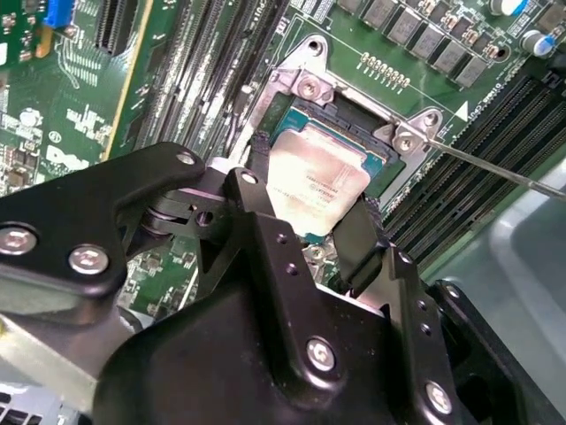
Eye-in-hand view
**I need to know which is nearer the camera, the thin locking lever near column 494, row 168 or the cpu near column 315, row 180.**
the thin locking lever

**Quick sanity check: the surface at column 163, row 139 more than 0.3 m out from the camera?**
no

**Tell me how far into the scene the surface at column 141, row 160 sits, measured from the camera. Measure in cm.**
about 9.3 cm

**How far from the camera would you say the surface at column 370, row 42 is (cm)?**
about 12.9 cm

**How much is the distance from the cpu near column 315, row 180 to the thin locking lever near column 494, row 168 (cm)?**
about 6.4 cm

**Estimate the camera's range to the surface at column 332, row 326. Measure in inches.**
about 2.7 in

